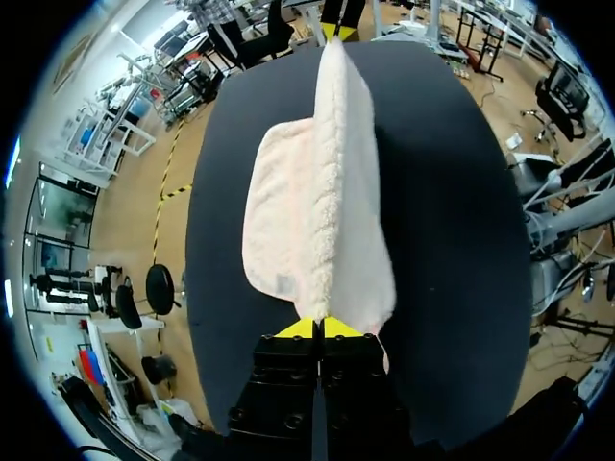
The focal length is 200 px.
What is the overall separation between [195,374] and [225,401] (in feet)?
4.341

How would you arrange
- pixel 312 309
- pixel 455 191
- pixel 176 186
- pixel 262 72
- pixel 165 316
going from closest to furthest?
pixel 312 309, pixel 455 191, pixel 262 72, pixel 165 316, pixel 176 186

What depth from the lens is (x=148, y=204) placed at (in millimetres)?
1560

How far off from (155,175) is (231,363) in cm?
222.9

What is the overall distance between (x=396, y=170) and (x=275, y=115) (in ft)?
0.911

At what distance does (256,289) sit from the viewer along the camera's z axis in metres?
0.315

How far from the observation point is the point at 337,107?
0.435ft

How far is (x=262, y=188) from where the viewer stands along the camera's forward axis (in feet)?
1.104

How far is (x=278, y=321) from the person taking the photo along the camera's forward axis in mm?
296

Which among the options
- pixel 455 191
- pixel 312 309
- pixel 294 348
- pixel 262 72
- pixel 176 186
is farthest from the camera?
pixel 176 186

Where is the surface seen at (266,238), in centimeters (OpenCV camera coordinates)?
(-7.7, 0.2, 31.8)

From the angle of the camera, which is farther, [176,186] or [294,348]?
[176,186]

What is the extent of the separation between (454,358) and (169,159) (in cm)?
238.2

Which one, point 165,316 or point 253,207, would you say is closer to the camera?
point 253,207

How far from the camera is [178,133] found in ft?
5.345

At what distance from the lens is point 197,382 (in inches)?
43.14

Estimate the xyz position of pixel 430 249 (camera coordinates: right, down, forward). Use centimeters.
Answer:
(16.8, 1.7, 26.3)

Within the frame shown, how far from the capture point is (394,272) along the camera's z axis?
0.271 m

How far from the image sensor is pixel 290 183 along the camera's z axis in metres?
0.324

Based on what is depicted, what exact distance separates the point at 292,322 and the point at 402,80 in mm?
533

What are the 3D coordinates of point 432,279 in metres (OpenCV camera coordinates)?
(0.170, 0.061, 0.255)

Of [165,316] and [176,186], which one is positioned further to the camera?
[176,186]

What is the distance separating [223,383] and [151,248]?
1.770 meters
